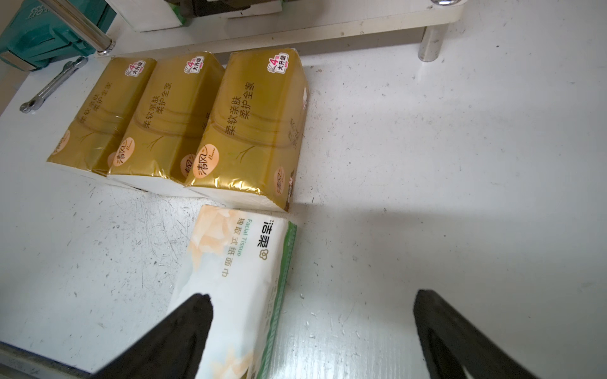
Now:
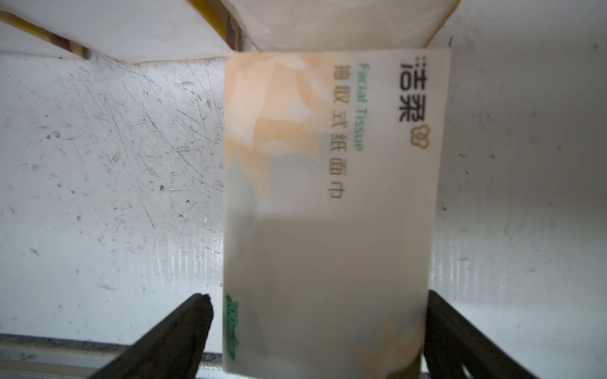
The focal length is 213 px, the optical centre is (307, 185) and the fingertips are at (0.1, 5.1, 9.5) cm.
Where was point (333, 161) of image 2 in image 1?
[227, 259]
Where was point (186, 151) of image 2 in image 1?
[174, 243]
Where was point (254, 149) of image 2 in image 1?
[198, 247]
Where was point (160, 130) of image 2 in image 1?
[165, 230]
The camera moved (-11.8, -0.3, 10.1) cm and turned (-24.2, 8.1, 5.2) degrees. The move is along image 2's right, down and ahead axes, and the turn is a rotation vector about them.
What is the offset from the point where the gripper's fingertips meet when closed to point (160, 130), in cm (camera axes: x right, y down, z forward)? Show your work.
Same point in image 1: (165, 230)
Lens distortion: small
Corrected for the turn = (165, 230) rotated by (24.2, -8.1, -5.2) degrees = (120, 154)
Disparity in x = 120 - 160 = -40 px
Pixels from centre = 120 - 307 = -187 px
Depth = (focal length * move right - pixels from centre * move ahead) / disparity = (213 * (-11.8) - (-187) * 10.1) / (-40) = (-2513.4 - (-1888.7)) / (-40) = -624.7 / (-40) = 15.6 cm
Right of the camera ~ -10.9 cm
Down from the camera ~ -3.8 cm
Offset = (right, down, depth) - fingertips = (-10.9, -3.8, 15.6) - (0.1, 5.1, 9.5) = (-11.0, -8.9, 6.1) cm
Would closing now pinch that exact spot? no
